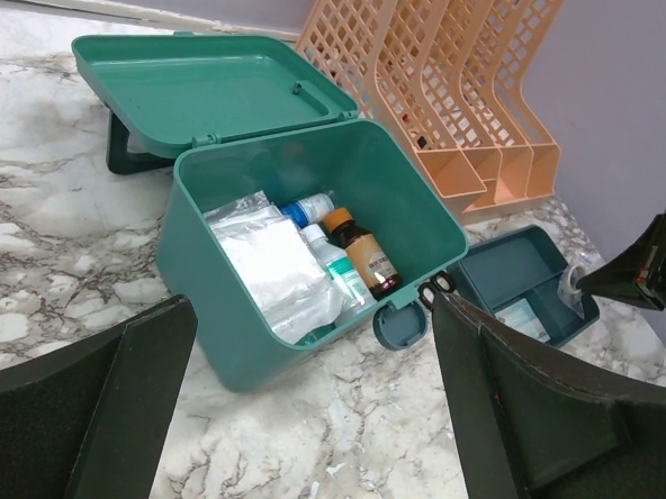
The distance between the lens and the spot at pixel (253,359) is 297 millimeters.
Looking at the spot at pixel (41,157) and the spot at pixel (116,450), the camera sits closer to the spot at pixel (116,450).
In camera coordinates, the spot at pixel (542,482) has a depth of 75 millimeters.
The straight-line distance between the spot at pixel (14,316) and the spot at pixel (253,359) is 175 millimeters.
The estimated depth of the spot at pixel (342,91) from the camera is 437 millimeters.
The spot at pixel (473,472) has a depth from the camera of 110 millimeters.
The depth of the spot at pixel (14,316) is 309 millimeters.
